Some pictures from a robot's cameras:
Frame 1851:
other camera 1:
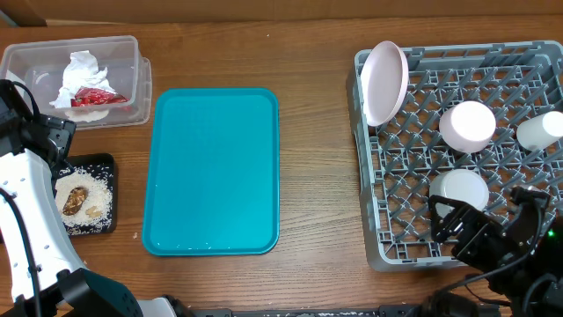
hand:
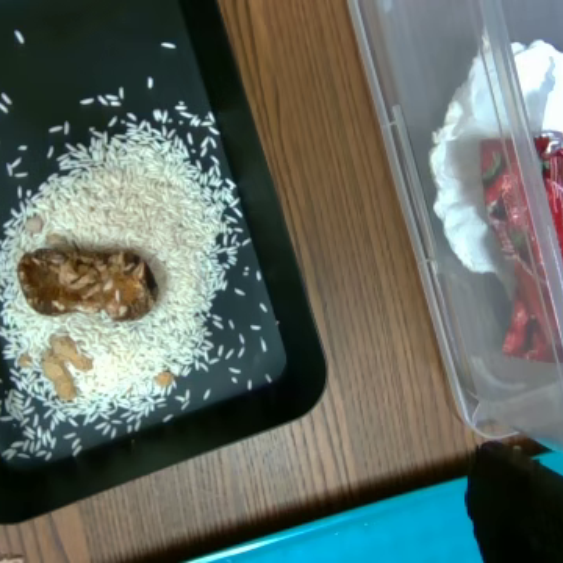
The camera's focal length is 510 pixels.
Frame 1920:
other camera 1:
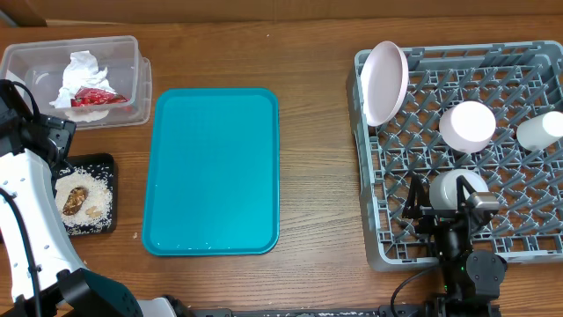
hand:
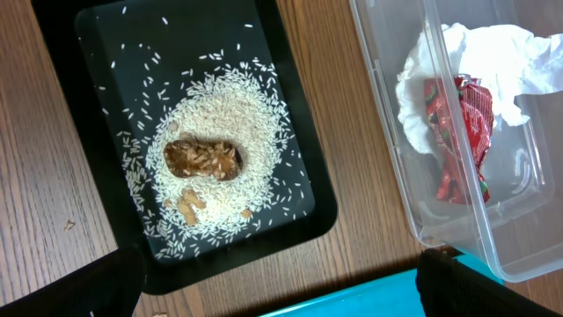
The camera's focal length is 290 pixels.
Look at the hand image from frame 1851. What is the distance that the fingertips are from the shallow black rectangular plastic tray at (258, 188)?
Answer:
approx. 19.6 centimeters
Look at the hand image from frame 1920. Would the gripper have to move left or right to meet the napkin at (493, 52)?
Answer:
right
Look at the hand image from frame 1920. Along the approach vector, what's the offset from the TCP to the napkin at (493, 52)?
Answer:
approx. 24.4 centimeters
